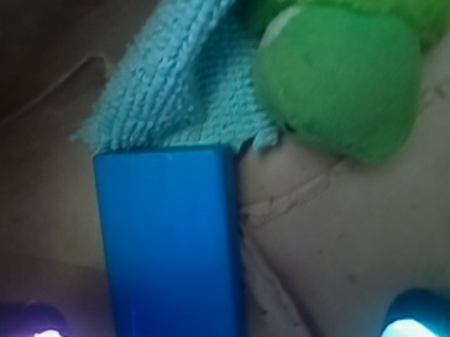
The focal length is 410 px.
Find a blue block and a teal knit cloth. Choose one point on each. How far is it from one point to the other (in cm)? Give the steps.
Blue block: at (167, 201), depth ≈ 11.3 cm
Teal knit cloth: at (181, 90), depth ≈ 10.3 cm
Gap in the image plane ≈ 2.9 cm
Depth gap = 11.3 - 10.3 = 1.0 cm
Straight-line distance = sqrt(gap in the image plane^2 + depth gap^2) = sqrt(2.9^2 + 1.0^2) = 3.1 cm
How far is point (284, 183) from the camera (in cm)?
13.6
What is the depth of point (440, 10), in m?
0.095
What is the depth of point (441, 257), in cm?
12.6
